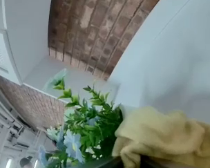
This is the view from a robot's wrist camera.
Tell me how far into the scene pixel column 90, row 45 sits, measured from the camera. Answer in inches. 25 inches
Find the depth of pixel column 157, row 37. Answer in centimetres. 40 centimetres
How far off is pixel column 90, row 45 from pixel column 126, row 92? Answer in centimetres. 36 centimetres
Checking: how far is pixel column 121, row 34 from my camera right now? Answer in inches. 21 inches
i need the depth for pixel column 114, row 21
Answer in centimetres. 50 centimetres
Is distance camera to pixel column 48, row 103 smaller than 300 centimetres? yes
